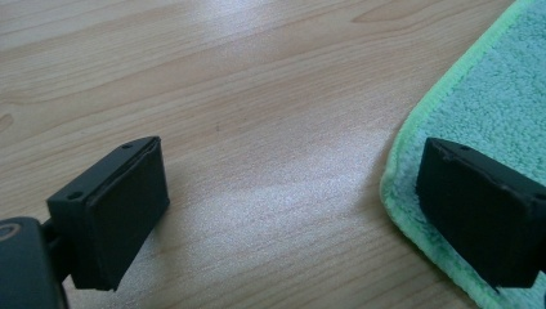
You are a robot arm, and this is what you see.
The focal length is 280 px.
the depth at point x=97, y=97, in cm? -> It's 11.5 cm away.
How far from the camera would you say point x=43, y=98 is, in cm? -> Depth: 11.4 cm.
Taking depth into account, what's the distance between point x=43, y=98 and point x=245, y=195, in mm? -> 94 mm or so.
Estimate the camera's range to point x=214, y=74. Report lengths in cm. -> The camera is 12.1 cm from point x=214, y=74.
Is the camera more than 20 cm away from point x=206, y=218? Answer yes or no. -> no
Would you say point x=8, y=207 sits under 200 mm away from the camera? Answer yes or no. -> yes
